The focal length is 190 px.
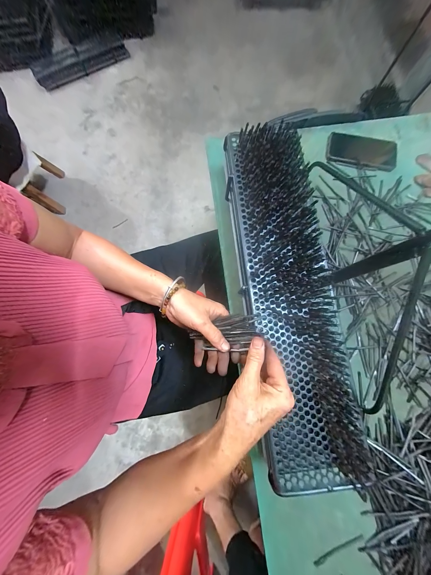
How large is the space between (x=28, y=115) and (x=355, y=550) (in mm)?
2502

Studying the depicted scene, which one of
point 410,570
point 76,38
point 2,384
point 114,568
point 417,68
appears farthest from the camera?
point 76,38

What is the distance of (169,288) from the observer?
0.273 metres

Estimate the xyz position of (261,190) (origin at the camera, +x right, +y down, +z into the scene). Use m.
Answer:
(0.082, -0.174, 0.333)

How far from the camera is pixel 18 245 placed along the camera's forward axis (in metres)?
0.196

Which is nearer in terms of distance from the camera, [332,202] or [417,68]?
[332,202]

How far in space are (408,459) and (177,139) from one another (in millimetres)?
1634

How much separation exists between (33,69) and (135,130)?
3.144ft

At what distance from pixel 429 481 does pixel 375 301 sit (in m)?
0.310

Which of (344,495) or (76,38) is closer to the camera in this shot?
(344,495)

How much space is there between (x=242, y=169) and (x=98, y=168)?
1.239 m

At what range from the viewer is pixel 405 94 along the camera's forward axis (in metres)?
0.973

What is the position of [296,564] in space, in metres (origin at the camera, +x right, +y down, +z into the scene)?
(0.137, 0.467, 0.314)

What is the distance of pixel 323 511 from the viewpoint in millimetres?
338

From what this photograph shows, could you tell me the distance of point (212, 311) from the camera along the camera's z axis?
10.86 inches

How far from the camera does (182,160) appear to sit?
3.860 ft

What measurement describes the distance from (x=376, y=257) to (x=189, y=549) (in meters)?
1.154

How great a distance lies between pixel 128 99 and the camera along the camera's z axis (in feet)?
4.146

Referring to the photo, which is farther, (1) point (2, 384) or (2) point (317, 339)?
(2) point (317, 339)

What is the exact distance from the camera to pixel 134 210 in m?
1.111

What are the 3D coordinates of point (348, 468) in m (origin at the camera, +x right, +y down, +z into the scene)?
(0.186, 0.254, 0.262)

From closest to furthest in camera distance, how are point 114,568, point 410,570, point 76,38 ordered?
1. point 114,568
2. point 410,570
3. point 76,38

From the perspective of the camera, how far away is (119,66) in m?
1.382
